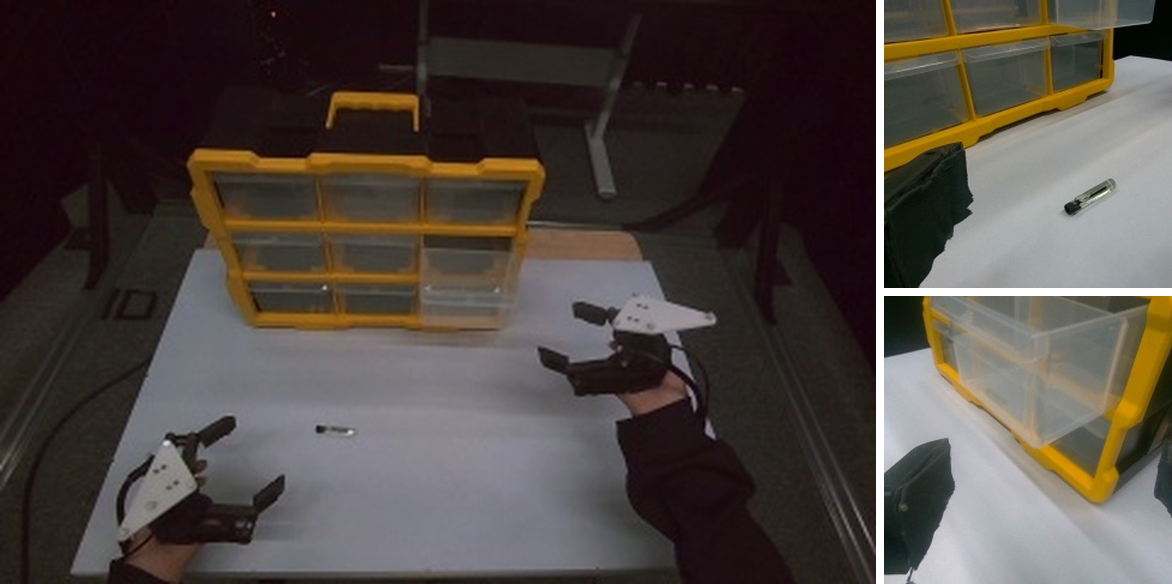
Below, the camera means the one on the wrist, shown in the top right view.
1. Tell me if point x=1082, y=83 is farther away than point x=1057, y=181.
yes
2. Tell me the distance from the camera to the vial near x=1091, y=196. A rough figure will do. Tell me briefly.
I'd say 21 cm.
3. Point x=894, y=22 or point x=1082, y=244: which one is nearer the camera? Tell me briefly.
Should be point x=1082, y=244.
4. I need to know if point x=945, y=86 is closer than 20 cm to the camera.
no
